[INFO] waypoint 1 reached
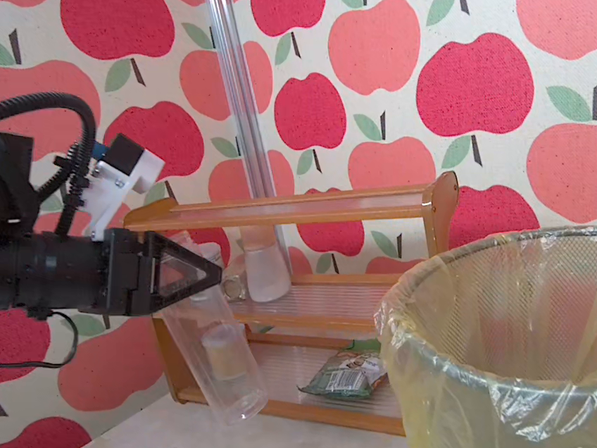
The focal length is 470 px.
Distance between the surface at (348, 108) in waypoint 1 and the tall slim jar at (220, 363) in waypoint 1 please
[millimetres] 528
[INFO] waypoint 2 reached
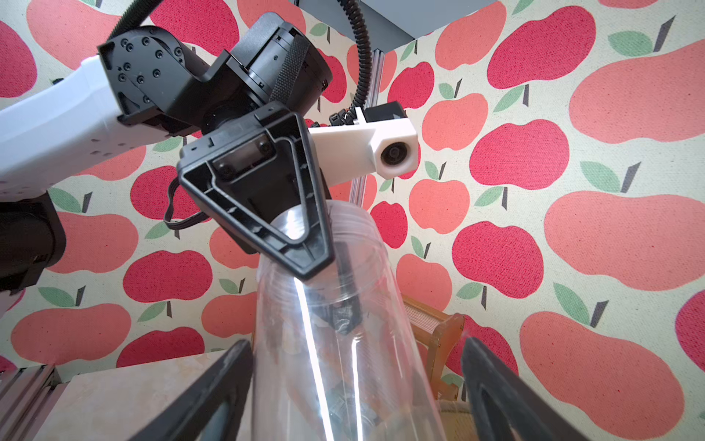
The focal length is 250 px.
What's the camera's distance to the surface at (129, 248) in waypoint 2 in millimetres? 612
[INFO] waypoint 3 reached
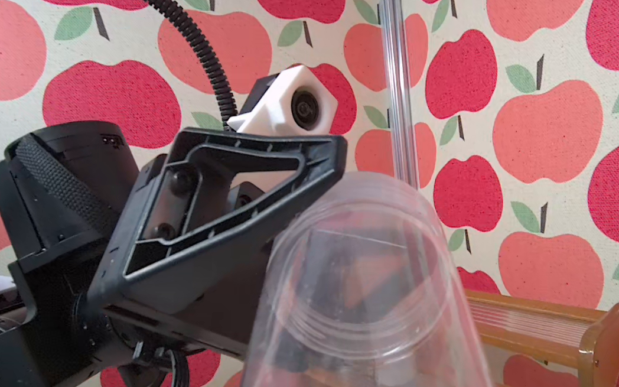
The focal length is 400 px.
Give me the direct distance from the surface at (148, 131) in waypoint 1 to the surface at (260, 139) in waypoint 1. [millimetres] 226
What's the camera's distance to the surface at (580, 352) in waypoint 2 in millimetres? 407
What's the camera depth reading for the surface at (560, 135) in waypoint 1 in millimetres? 597
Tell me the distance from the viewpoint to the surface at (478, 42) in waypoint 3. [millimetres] 693
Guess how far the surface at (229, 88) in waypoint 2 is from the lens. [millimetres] 191
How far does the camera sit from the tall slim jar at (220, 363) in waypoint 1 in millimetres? 459
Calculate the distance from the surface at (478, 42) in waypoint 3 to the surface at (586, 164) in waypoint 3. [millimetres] 290
